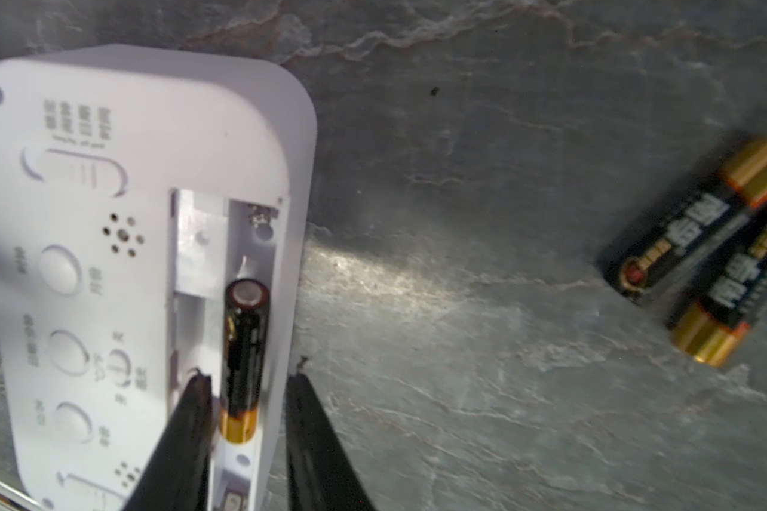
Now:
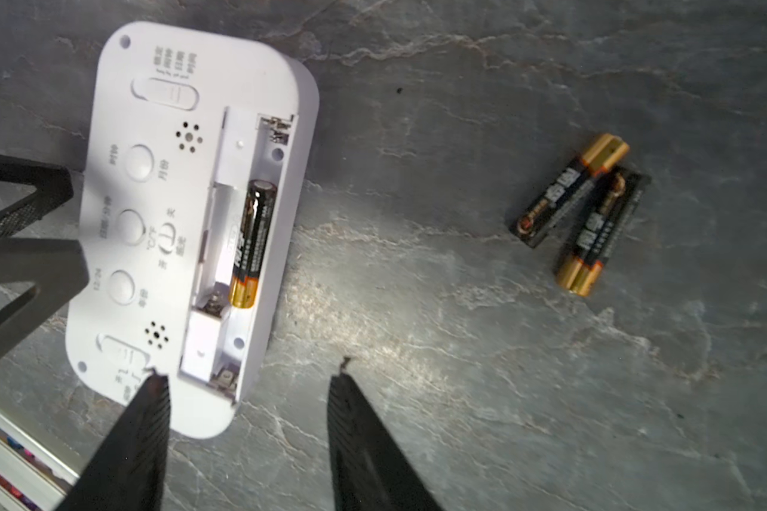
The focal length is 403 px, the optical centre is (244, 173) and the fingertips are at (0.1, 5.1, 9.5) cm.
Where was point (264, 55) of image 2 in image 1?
[221, 103]
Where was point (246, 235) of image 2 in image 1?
[232, 364]
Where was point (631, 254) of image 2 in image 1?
out of view
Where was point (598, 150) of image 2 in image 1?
[759, 167]
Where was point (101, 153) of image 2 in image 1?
[3, 257]
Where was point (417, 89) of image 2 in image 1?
[461, 88]
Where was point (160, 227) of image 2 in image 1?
[108, 355]
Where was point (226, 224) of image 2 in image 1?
[202, 337]
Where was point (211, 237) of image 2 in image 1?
[184, 356]
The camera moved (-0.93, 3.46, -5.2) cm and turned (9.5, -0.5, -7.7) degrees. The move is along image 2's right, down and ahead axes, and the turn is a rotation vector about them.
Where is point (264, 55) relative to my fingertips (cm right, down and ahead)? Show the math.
Same point in image 1: (221, 103)
Lens distortion: small
Corrected for the turn = (221, 103) rotated by (-9.5, 0.5, 7.7) degrees = (230, 168)
Disparity in y = 168 - 55 = 113 px
Pixels from centre = 168 - 173 = -5 px
Depth = (focal length · move down - pixels from centre · move ahead) / disparity = (403 · 3.46 - (-5) · (-5.2)) / 113 = (1394.38 - 26) / 113 = 1368.38 / 113 = 12.1 cm
Right of the camera ≈ 0.6 cm
Down from the camera ≈ -3.3 cm
From the fingertips = (right, down, depth) - fingertips = (0.6, -3.3, 12.1) - (0.1, 5.1, 9.5) = (0.5, -8.4, 2.6) cm
Between the fingers? no
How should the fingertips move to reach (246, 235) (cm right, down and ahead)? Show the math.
Same point in image 1: (232, 364)
Lens distortion: small
Corrected for the turn = (232, 364) rotated by (-9.5, 0.5, 7.7) degrees = (202, 450)
Disparity in y = 450 - 235 = 215 px
Pixels from centre = 450 - 173 = 277 px
Depth = (focal length · move down - pixels from centre · move ahead) / disparity = (403 · 3.46 - 277 · (-5.2)) / 215 = (1394.38 - (-1440.4)) / 215 = 2834.78 / 215 = 13.2 cm
Right of the camera = (x - centre x) · depth / focal length = (246 - 244) · 13.2 / 403 = 0.1 cm
Down from the camera = (y - centre y) · depth / focal length = (235 - 173) · 13.2 / 403 = 2.0 cm
From the fingertips = (right, down, depth) - fingertips = (0.1, 2.0, 13.2) - (0.1, 5.1, 9.5) = (0.0, -3.1, 3.7) cm
Between the fingers? no
